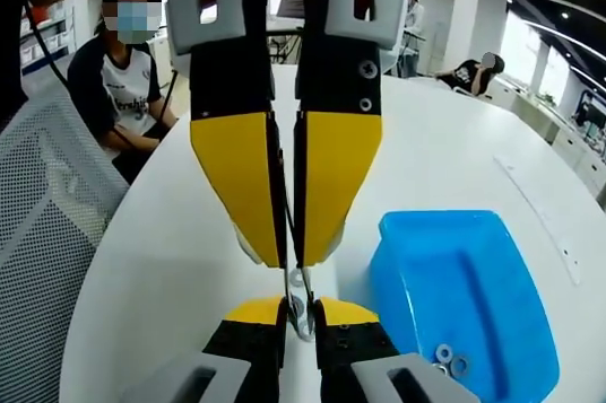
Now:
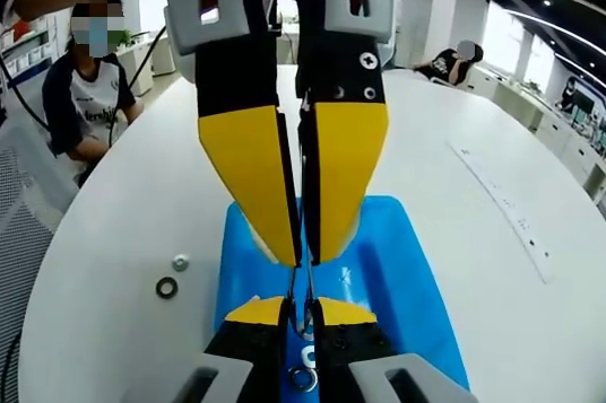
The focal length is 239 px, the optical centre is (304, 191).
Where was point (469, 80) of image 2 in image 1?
[489, 91]
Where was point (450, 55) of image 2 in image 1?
[473, 66]
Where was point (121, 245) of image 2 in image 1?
[211, 257]
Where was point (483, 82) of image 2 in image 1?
[502, 94]
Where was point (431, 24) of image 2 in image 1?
[451, 32]
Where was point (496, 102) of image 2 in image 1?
[514, 114]
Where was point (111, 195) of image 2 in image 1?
[179, 195]
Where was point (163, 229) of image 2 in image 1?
hidden
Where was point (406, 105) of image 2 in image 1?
[453, 119]
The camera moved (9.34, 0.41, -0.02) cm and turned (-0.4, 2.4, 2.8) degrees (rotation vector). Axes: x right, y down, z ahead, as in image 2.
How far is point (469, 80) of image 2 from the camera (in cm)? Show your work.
Same point in image 1: (489, 91)
Lens distortion: too large to triangulate
Depth ≈ 247.3 cm
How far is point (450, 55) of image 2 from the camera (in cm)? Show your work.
Same point in image 1: (473, 66)
Lens distortion: too large to triangulate
Depth ≈ 164.4 cm
